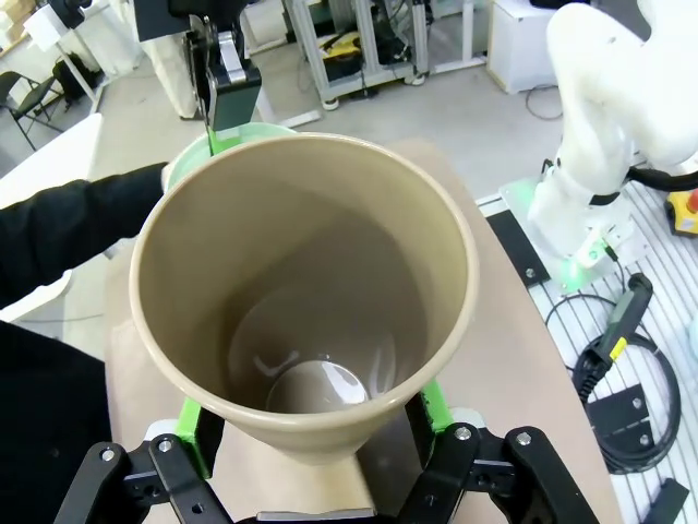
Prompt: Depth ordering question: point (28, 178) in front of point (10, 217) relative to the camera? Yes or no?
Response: no

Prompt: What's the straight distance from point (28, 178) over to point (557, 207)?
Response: approximately 1278 millimeters

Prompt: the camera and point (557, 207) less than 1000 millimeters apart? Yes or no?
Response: yes

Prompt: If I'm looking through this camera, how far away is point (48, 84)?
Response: approximately 2347 millimeters

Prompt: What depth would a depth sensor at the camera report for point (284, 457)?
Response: approximately 416 millimeters

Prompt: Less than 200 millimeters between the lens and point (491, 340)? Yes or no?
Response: no

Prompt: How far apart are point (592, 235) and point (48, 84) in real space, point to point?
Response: approximately 3675 millimeters

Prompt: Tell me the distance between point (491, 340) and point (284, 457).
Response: approximately 280 millimeters

